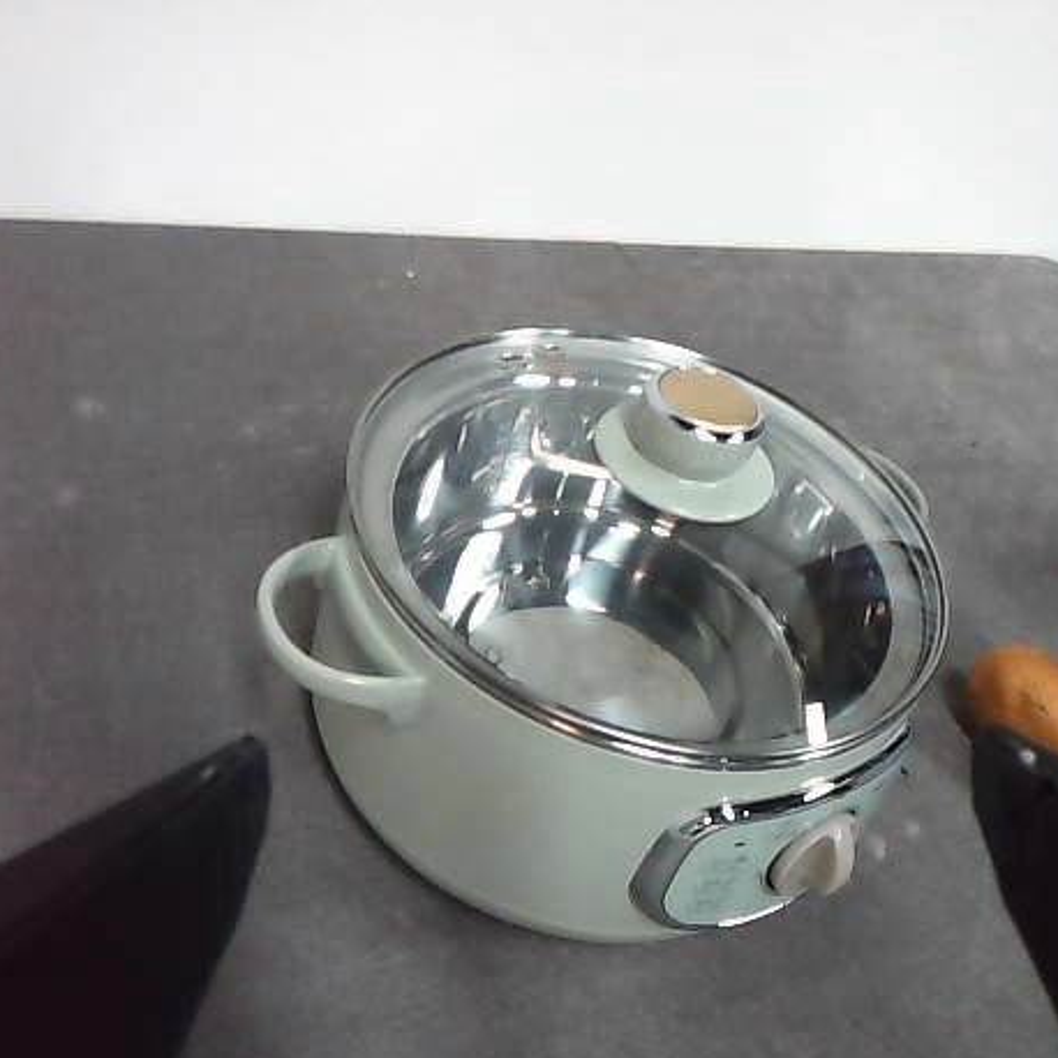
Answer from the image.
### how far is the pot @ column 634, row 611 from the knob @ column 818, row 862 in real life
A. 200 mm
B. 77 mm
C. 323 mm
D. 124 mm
A

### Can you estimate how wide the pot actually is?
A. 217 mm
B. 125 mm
A

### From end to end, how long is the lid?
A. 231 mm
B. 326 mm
A

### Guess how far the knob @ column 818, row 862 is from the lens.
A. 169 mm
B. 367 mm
B

